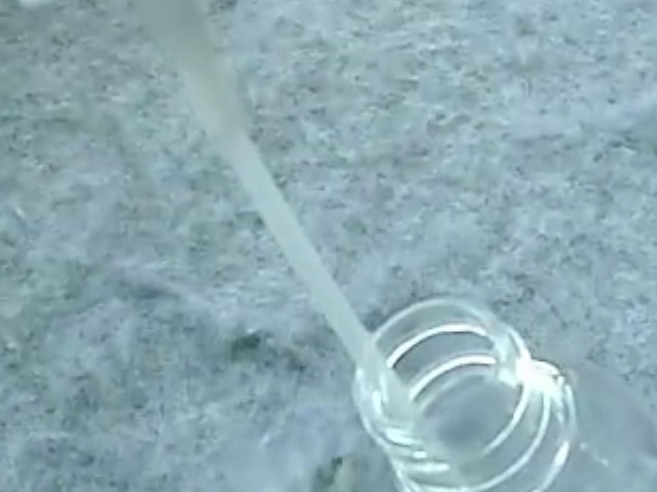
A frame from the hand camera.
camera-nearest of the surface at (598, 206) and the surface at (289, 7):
The surface at (598, 206)
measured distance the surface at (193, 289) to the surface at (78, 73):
9.8 cm
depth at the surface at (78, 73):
30.9 cm
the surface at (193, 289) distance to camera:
24.8 cm
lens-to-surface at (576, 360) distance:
22.9 cm
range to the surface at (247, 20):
32.7 cm
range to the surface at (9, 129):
29.3 cm
